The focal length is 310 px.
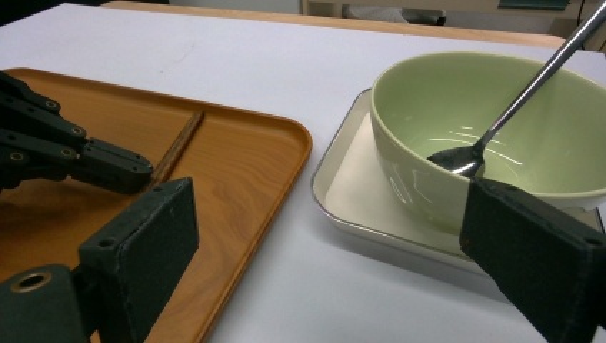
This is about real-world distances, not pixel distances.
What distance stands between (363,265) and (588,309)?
0.363ft

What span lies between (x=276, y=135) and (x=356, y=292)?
0.446ft

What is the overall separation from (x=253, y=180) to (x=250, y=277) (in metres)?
0.069

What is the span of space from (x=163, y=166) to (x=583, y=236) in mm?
226

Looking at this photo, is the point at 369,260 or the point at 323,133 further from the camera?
the point at 323,133

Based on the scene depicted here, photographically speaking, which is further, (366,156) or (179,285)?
(366,156)

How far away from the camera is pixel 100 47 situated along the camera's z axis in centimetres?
40.6

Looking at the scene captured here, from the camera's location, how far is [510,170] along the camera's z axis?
0.621ft

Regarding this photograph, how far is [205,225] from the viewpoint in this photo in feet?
0.616

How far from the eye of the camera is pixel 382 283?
0.522 feet

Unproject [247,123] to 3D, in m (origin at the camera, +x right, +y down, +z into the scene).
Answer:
(-0.044, -0.040, 0.256)

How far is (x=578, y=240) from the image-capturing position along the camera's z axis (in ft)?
0.202

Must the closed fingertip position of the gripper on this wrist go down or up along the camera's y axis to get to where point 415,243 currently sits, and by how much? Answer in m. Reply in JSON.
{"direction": "down", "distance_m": 0.028}

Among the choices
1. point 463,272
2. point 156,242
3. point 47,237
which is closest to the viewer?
point 156,242

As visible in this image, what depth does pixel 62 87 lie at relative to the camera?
32.4 centimetres

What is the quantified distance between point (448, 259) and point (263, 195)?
113 millimetres

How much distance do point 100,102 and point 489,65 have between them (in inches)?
12.98

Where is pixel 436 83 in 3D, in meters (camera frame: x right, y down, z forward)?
(0.087, -0.057, 0.198)

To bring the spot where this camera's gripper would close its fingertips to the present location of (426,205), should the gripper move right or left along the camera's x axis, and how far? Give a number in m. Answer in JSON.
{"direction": "right", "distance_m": 0.050}

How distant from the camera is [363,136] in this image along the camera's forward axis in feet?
0.795

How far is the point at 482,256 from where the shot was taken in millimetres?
91

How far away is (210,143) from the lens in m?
0.244

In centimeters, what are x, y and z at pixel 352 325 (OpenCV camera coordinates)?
(2.4, 7.2, 14.6)

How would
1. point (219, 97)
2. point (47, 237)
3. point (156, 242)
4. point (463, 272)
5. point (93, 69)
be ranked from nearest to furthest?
point (156, 242) → point (463, 272) → point (47, 237) → point (219, 97) → point (93, 69)

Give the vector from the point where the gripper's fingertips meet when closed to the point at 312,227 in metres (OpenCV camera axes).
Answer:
(-0.003, 0.025, 0.073)

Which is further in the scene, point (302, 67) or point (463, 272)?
point (302, 67)

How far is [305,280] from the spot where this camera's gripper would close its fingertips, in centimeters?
7.0
